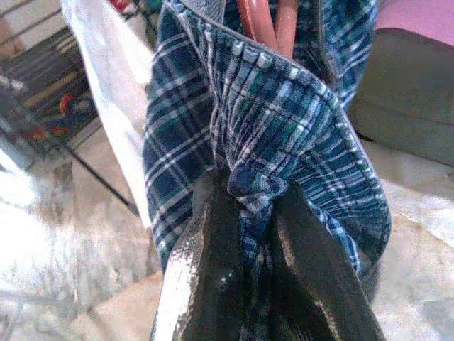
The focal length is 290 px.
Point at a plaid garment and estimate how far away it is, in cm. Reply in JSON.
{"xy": [240, 108], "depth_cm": 6.7}
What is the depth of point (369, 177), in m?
0.097
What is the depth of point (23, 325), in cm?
93.4
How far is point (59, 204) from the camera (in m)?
1.259
